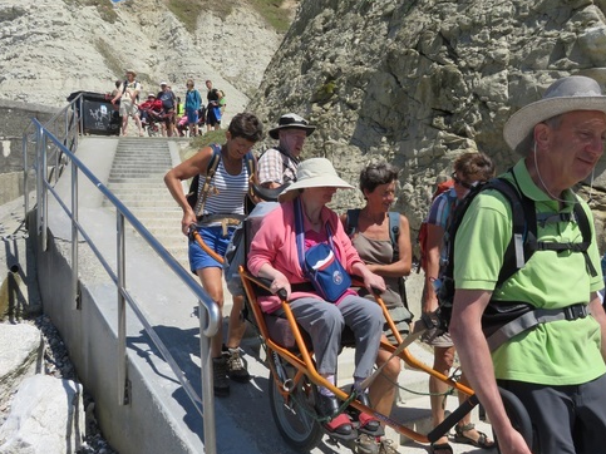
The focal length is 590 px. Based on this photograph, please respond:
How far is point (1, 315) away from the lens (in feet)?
22.1

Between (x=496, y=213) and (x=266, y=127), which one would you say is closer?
(x=496, y=213)

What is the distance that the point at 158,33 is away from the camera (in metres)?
37.7

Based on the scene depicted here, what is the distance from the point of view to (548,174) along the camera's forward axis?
2.02m

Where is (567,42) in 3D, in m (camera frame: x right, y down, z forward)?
(3.64, -2.55, 8.00)

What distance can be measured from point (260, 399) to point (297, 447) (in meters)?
0.61

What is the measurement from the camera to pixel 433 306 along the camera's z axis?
12.9ft

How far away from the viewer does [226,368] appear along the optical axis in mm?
3890

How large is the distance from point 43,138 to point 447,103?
570 centimetres

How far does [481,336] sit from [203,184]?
2959 mm

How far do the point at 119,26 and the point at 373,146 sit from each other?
97.1 feet

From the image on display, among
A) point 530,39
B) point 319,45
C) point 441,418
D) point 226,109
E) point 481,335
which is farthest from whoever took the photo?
point 226,109

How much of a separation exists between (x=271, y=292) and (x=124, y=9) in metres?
39.7

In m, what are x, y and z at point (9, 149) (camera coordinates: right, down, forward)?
(-6.86, -1.80, 14.45)

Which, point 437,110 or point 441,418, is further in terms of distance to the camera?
point 437,110

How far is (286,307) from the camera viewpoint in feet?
9.85

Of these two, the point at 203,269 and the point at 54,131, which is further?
the point at 54,131

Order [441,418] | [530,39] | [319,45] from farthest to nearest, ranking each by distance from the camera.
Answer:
[319,45] → [530,39] → [441,418]

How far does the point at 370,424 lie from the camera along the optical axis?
9.60 feet

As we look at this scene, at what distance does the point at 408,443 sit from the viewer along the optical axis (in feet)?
12.3

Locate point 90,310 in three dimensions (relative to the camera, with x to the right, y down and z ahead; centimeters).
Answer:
(-161, 64, 462)

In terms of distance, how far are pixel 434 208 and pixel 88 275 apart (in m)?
2.91

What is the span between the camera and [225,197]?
4.42 m
